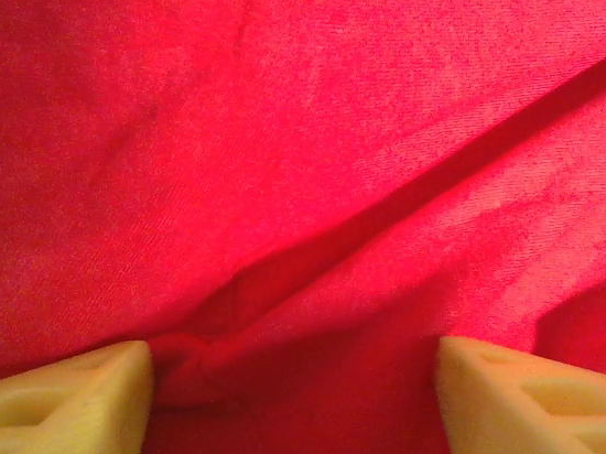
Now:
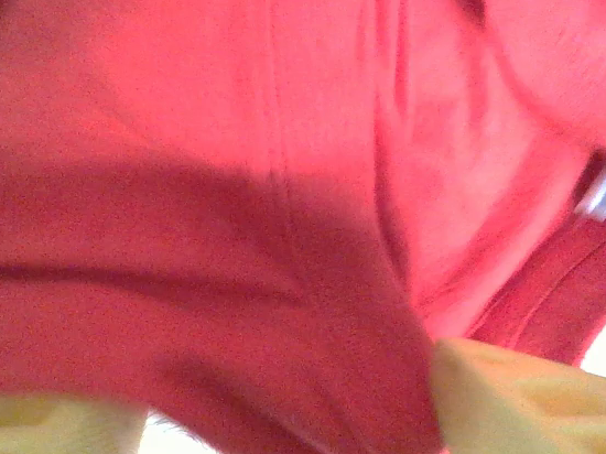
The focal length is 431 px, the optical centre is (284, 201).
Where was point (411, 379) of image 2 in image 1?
moved
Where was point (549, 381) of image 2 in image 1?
on the gripper
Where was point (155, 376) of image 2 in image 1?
moved
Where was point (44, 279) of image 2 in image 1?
moved
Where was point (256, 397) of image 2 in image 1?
out of view
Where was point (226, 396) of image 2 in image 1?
out of view
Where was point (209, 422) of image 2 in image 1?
moved
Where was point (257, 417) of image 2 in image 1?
out of view
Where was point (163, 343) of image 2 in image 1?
moved
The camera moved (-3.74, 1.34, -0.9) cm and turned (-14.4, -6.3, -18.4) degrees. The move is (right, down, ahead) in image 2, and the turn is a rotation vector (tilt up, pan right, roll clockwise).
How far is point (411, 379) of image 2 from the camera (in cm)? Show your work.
Match in image 1: it moved, so can't triangulate
Depth by eye ≈ 9.1 cm
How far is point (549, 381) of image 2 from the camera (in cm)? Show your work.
Match in image 1: it moves with the camera, so can't triangulate
Depth by eye ≈ 7.1 cm
